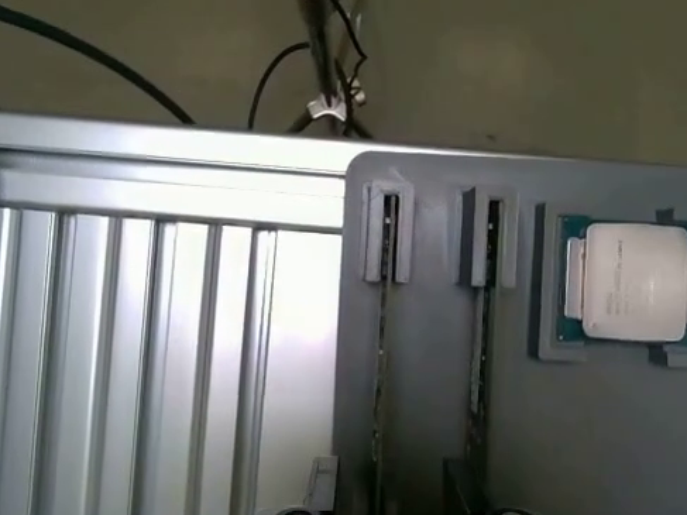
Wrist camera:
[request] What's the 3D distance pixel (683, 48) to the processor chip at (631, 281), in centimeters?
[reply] 112.3cm
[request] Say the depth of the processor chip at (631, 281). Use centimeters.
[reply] 19.7cm
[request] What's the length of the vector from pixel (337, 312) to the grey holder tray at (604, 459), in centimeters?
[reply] 11.6cm
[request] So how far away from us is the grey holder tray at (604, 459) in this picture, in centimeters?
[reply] 20.8cm
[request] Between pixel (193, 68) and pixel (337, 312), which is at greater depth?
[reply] pixel (193, 68)
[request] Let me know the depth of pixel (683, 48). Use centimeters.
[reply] 107.4cm
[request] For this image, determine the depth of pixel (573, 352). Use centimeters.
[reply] 20.0cm
